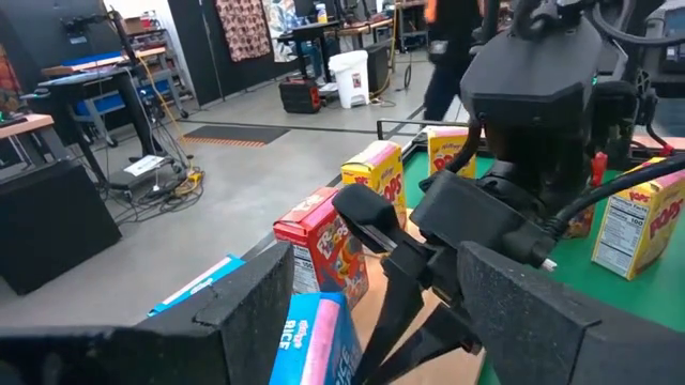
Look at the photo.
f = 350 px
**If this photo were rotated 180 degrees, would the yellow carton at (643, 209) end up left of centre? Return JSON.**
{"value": "yes"}

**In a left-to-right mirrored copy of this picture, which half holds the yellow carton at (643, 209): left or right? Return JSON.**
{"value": "left"}

